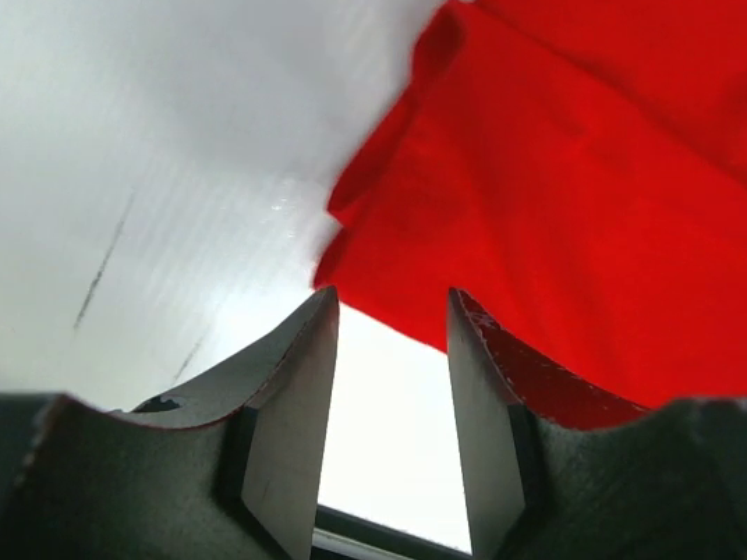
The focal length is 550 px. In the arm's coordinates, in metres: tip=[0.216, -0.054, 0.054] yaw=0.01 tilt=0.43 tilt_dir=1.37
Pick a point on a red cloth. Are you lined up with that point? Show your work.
Red cloth: at (615, 142)
Going straight down, the gripper lands at: (380, 232)
Gap right in the picture ≈ 0.078 m
Gap up in the picture ≈ 0.029 m
Picture right, in the arm's axes = (cos(yaw), sin(yaw)) = (cos(0.01), sin(0.01)) = (1.000, 0.010)
Picture up, in the arm's axes = (-sin(yaw), cos(yaw)) = (-0.010, 1.000)
Move = gap right × picture right + gap up × picture up = 0.078 × (1.000, 0.010) + 0.029 × (-0.010, 1.000) = (0.078, 0.030) m
Target = tip + move = (0.216, -0.054) + (0.078, 0.030) = (0.294, -0.024) m
Distance to move = √(0.078² + 0.030²) = 0.084 m
Lined up (within 0.02 m)? 0.084 ≥ 0.02, so no
